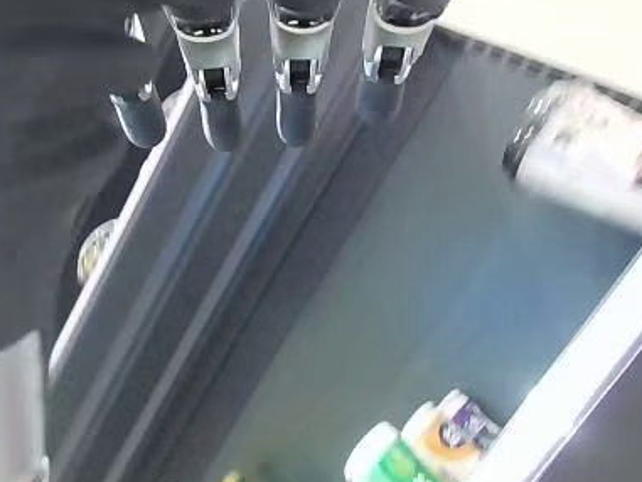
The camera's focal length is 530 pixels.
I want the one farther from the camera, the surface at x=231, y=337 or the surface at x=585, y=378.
The surface at x=231, y=337
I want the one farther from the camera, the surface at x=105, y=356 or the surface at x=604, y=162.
The surface at x=105, y=356
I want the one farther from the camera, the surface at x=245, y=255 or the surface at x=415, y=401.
The surface at x=245, y=255
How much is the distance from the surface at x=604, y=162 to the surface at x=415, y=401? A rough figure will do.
285 mm
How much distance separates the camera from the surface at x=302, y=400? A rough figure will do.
600 mm
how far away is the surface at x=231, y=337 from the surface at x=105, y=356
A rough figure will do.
152 mm
